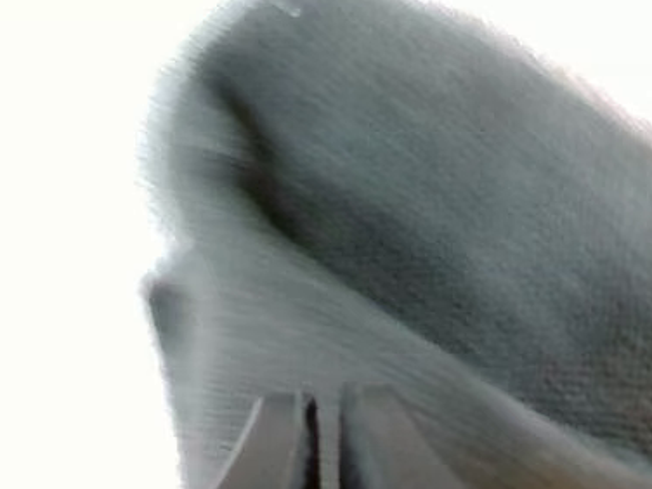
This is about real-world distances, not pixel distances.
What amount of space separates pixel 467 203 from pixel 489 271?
0.056 feet

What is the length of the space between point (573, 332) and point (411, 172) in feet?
0.173

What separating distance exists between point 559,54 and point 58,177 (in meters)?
0.133

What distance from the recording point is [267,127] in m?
0.262

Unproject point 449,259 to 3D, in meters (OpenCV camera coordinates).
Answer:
(0.029, 0.003, 0.249)

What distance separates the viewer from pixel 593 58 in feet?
0.727

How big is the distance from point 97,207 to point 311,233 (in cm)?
5.8

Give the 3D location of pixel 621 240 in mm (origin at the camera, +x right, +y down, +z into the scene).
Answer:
(65, -1, 236)

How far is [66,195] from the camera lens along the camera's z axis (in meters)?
0.277

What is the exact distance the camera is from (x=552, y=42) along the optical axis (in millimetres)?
226

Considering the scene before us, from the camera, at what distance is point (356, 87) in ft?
0.843

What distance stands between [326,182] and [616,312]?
0.242ft

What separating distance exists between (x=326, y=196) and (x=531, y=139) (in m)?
0.050

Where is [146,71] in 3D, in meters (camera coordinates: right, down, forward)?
(-0.046, -0.044, 0.268)

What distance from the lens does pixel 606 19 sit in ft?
0.722

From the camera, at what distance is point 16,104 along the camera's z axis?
287 millimetres

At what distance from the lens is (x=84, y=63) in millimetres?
279

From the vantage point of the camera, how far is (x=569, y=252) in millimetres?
240
